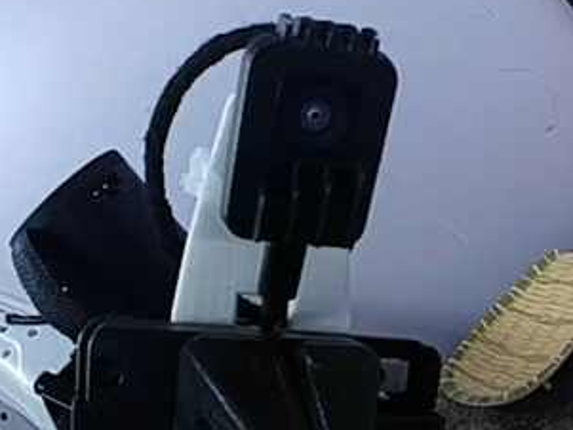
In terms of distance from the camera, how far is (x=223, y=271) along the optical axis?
0.18 metres

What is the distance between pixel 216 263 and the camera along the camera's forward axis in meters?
0.18

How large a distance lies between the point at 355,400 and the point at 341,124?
0.06 m

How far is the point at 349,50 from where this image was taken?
0.15 m

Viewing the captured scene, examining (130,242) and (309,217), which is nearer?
(309,217)

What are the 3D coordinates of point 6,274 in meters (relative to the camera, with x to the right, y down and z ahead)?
(-0.310, 0.058, 0.678)

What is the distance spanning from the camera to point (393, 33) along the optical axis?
728mm

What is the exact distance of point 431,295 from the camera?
2.402ft

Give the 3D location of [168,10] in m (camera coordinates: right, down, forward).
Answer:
(-0.132, -0.228, 0.699)

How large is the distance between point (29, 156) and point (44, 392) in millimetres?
445

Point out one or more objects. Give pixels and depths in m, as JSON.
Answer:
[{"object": "woven straw-coloured mat", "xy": [543, 320], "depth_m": 0.596}]

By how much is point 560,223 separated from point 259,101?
0.69m

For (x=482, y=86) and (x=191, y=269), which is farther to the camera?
(x=482, y=86)

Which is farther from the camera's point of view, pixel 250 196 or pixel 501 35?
pixel 501 35

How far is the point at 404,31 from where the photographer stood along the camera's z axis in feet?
2.39

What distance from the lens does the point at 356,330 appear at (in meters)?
0.72

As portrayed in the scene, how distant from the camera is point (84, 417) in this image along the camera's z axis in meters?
0.16
